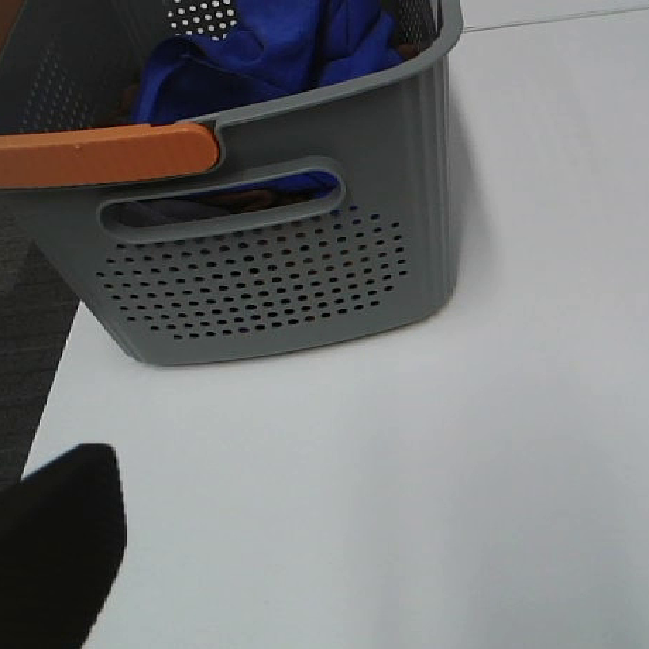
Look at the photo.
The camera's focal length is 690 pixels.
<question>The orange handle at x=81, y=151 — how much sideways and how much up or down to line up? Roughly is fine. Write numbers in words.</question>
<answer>left by thirteen centimetres; up by three centimetres</answer>
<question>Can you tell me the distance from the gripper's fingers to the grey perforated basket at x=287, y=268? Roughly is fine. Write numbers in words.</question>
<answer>twenty-eight centimetres</answer>
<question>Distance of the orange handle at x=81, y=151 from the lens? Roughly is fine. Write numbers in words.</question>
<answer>thirty-one centimetres</answer>
